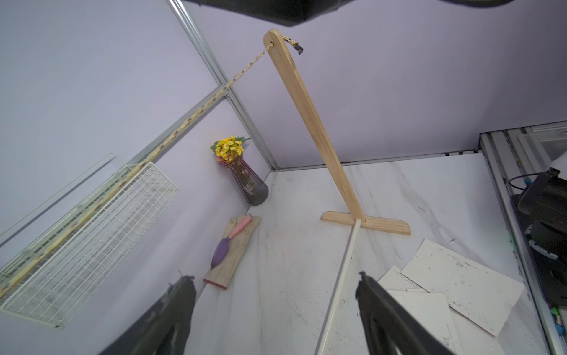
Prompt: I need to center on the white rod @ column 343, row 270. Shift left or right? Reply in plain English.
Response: To center on the white rod @ column 343, row 270, the arm must translate right.

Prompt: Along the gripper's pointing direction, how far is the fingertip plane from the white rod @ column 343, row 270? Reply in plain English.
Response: Projected onto the approach axis, the distance from the fingertips to the white rod @ column 343, row 270 comes to 0.249 m.

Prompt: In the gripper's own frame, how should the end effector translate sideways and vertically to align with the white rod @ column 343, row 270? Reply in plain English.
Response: In the gripper frame, pointing the fingers straight at the white rod @ column 343, row 270 calls for a shift of 0.147 m right and 0.298 m down.

